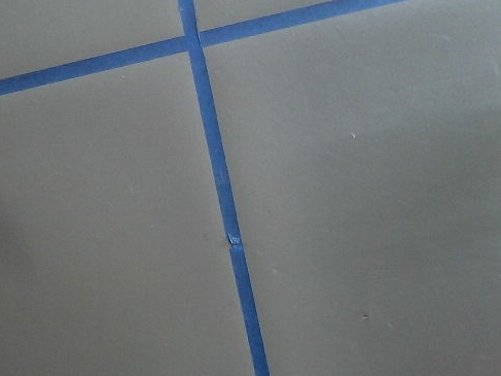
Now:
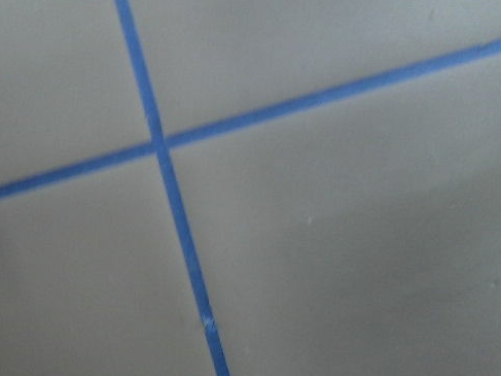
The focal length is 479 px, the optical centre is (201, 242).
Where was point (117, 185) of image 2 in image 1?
[144, 83]
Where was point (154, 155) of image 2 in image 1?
[186, 51]
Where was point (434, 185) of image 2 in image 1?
[491, 104]
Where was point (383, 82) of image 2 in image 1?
out of view
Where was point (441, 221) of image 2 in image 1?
[495, 144]
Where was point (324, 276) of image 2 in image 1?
[363, 197]
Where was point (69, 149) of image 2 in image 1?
[92, 39]
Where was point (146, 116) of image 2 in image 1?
[180, 6]
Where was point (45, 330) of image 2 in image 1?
[56, 240]
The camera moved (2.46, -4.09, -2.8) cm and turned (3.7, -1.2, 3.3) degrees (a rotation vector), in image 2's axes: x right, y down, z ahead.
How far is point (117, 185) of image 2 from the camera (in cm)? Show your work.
In image 1: (144, 83)
Lens distortion: small
Corrected for the turn = (144, 83) rotated by (-3.7, 1.2, -3.3) degrees = (147, 120)
Parallax in y = 120 - 185 = -65 px
Pixels from centre = 120 - 242 = -122 px
Depth = (focal length * move down - pixels from centre * move ahead) / parallax = (479 * (-4.09) - (-122) * (-2.8)) / (-65) = (-1959.11 - 341.6) / (-65) = -2300.71 / (-65) = 35.4 cm
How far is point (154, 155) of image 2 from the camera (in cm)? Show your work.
In image 1: (186, 51)
Lens distortion: small
Corrected for the turn = (186, 51) rotated by (-3.7, 1.2, -3.3) degrees = (186, 87)
Parallax in y = 87 - 155 = -68 px
Pixels from centre = 87 - 242 = -155 px
Depth = (focal length * move down - pixels from centre * move ahead) / parallax = (479 * (-4.09) - (-155) * (-2.8)) / (-68) = (-1959.11 - 434) / (-68) = -2393.11 / (-68) = 35.2 cm
